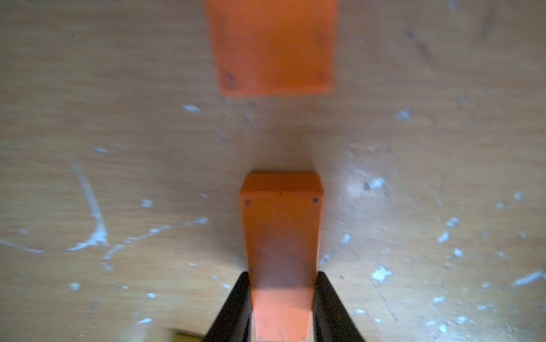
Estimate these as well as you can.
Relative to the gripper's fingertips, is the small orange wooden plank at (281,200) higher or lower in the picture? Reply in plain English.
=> In the picture, the small orange wooden plank at (281,200) appears higher than the gripper's fingertips.
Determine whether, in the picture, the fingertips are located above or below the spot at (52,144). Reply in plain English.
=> The fingertips appear below the spot at (52,144) in the picture.
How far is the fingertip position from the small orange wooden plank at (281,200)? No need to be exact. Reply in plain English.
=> The fingertips are 51mm from the small orange wooden plank at (281,200).
